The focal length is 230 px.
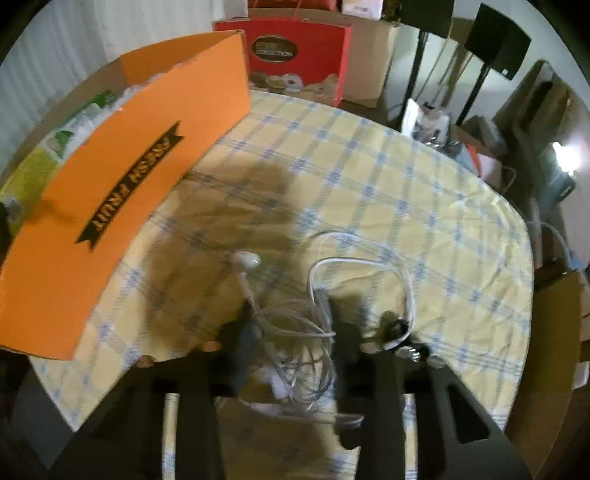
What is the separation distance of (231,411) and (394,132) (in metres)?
0.274

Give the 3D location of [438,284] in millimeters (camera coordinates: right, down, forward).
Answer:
(104, 28, 132)

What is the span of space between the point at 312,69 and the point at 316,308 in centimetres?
50.9

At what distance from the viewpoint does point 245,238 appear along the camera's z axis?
0.475 feet

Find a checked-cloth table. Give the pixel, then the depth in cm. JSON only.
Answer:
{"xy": [369, 177], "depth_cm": 16.9}

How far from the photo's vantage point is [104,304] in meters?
0.121

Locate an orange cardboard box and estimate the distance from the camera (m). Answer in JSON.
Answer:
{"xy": [121, 177], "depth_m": 0.101}

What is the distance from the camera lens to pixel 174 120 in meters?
0.118

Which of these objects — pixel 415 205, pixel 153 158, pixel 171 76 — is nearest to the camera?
pixel 171 76

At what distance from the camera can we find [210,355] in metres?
0.071

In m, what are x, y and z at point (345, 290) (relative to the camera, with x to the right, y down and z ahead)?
(0.034, 0.027, 0.130)

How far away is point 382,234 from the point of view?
147 millimetres

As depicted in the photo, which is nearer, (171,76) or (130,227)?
(171,76)

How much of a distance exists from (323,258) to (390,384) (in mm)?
91

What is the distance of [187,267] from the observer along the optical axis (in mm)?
136

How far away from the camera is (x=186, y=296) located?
0.127 meters

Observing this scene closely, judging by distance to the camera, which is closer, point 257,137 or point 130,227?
point 130,227

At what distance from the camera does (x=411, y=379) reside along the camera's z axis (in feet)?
0.201

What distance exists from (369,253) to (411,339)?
0.204 ft
